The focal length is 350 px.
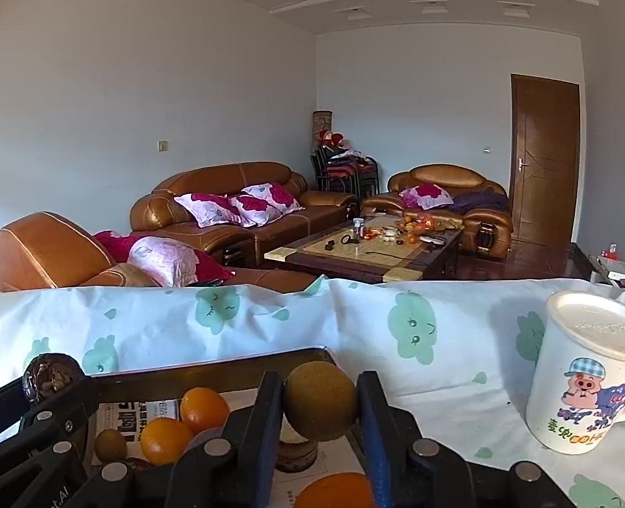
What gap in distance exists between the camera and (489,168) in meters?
3.714

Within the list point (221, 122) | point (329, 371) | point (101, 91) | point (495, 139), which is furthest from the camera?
point (495, 139)

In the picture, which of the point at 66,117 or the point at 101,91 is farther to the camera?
the point at 101,91

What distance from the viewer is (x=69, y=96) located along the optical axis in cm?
182.1

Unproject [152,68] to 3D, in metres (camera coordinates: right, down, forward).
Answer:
(-1.337, -1.612, 2.384)

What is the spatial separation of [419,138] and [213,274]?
3.457 meters

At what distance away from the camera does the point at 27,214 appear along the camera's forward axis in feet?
5.618

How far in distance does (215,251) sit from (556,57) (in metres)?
4.406

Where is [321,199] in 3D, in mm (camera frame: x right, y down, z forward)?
(90, -575, 3574)

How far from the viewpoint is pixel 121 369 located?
0.844 ft

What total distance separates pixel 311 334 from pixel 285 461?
0.115m

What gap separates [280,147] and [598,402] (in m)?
4.143

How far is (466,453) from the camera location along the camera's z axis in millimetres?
186

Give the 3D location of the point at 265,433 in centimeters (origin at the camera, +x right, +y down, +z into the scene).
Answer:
(-1.2, 4.4, 7.7)

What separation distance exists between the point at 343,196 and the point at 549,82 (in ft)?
9.884

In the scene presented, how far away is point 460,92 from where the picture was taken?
363.9 centimetres

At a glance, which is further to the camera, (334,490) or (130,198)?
(130,198)

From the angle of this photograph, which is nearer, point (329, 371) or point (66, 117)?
point (329, 371)

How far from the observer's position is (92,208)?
7.102ft

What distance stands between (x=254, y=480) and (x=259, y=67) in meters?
4.132

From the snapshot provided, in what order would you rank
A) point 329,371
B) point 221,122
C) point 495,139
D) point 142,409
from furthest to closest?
point 495,139 > point 221,122 > point 142,409 > point 329,371

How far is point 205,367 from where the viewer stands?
230mm

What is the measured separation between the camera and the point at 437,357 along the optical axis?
27.1 centimetres
